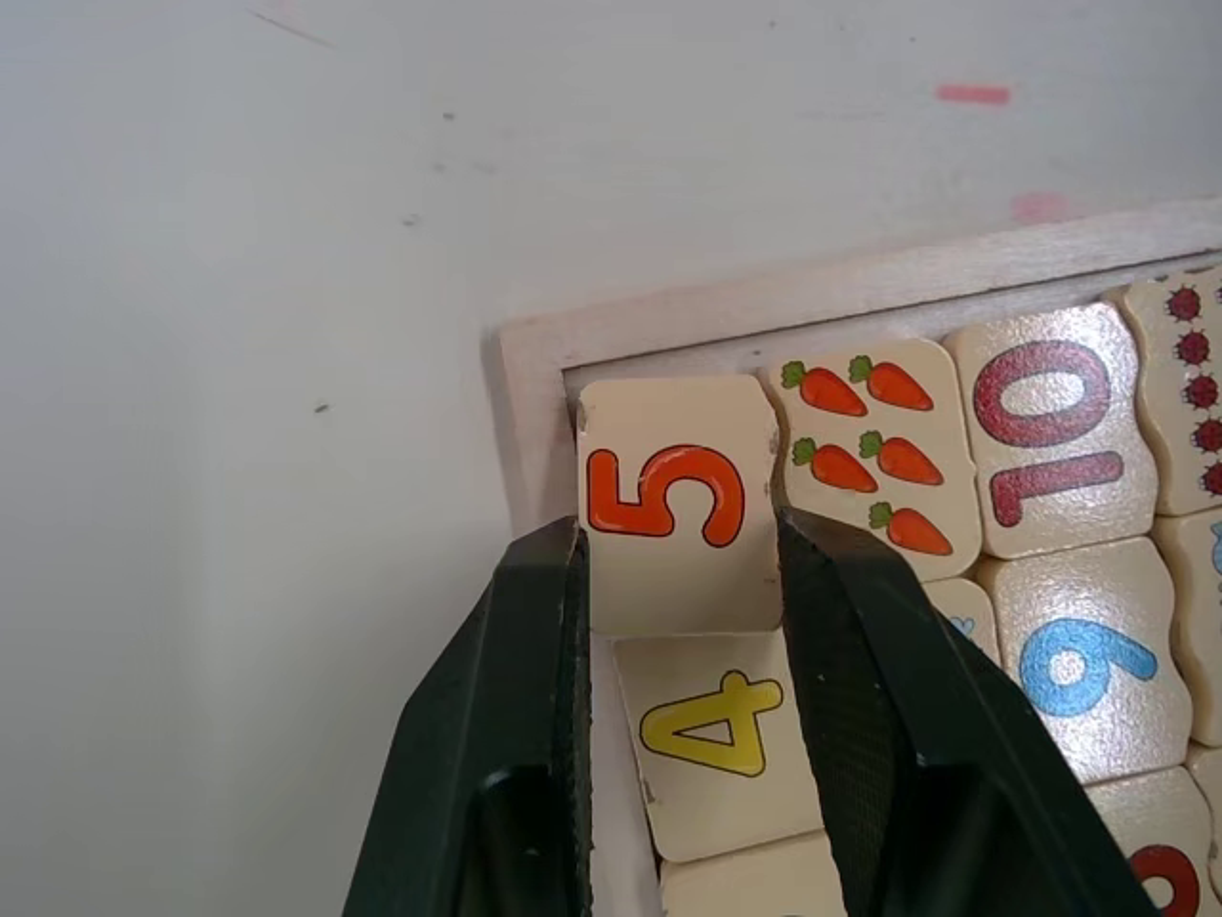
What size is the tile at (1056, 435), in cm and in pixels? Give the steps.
Actual size ≈ 3.5 cm
Edges: (1035, 315), (1077, 545)
Size in the image = √((1077 - 1035)² + (545 - 315)²) = 234 px
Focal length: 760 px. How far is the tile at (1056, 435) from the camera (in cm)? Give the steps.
Depth = focal length · actual size / size in the image = 760 · 3.5 / 234 = 11.4 cm
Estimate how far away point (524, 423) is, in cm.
11.1
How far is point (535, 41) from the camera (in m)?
0.112
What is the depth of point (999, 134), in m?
0.115
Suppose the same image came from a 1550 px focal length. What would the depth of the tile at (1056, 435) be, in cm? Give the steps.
Depth = focal length · actual size / size in the image = 1550 · 3.5 / 234 = 23.2 cm
